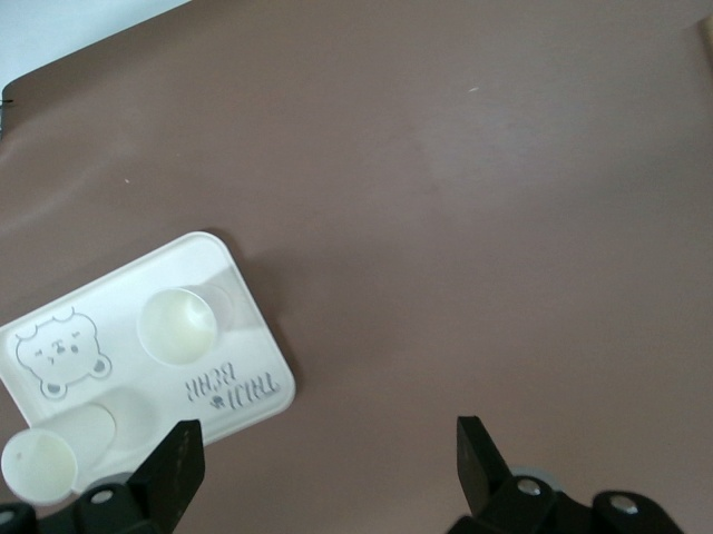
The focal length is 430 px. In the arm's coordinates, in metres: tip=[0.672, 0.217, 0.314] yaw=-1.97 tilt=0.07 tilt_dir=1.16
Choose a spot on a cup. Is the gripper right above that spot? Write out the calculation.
Cup: pixel (46, 456)
Going straight down, the gripper lands at: (366, 290)
Gap right in the image ≈ -0.306 m
Gap up in the image ≈ -0.145 m
Image right, in the arm's axes = (cos(yaw), sin(yaw)) = (cos(-1.97), sin(-1.97)) = (-0.389, -0.921)
Image up, in the arm's axes = (-sin(yaw), cos(yaw)) = (0.921, -0.389)
Move = gap right · image right + gap up · image up = -0.306 · (-0.389, -0.921) + (-0.145) · (0.921, -0.389) = (-0.015, 0.338) m
Goal = tip + move = (0.672, 0.217) + (-0.015, 0.338) = (0.657, 0.555) m
Distance to move = √((-0.015)² + 0.338²) = 0.338 m
Lined up (within 0.02 m)? 0.338 ≥ 0.02, so no
